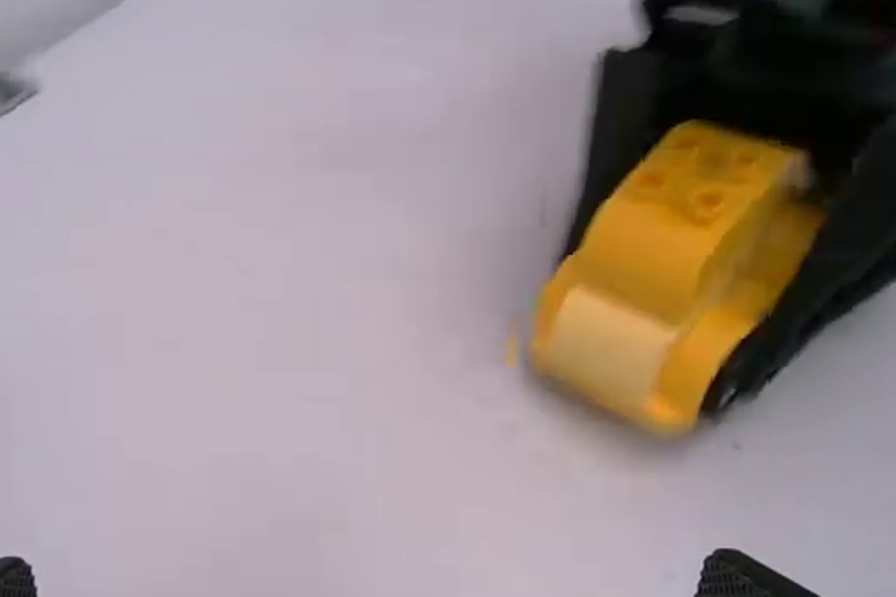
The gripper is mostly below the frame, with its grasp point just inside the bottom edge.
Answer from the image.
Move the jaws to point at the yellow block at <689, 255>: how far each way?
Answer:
8.1 cm right, then 1.8 cm up
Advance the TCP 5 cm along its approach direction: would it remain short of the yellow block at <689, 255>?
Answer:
Yes
